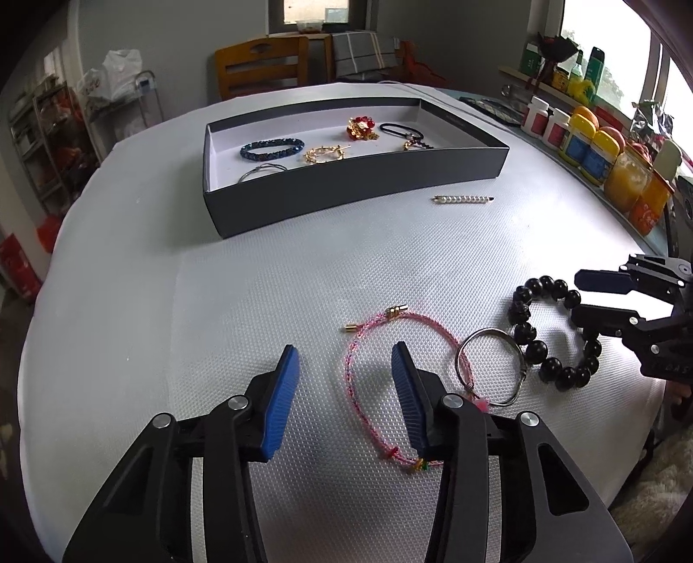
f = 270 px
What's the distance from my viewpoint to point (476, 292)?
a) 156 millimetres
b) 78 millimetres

a) 156 millimetres

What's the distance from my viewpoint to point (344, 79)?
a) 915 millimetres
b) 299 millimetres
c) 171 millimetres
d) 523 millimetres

a) 915 millimetres

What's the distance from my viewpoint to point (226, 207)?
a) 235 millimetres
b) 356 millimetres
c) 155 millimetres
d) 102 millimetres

c) 155 millimetres

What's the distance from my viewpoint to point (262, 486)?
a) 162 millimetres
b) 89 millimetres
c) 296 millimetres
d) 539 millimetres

b) 89 millimetres

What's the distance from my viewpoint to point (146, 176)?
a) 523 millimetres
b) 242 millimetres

b) 242 millimetres

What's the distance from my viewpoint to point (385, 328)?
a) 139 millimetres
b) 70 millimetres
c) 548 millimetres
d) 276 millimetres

a) 139 millimetres

